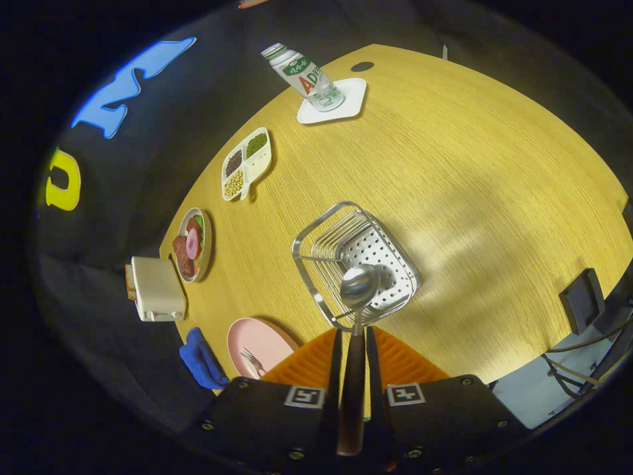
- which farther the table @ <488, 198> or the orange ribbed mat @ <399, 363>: The table.
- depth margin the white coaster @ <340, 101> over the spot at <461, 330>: 6 in.
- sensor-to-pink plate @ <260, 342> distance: 12 in.
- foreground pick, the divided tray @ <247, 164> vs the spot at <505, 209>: The spot at <505, 209>.
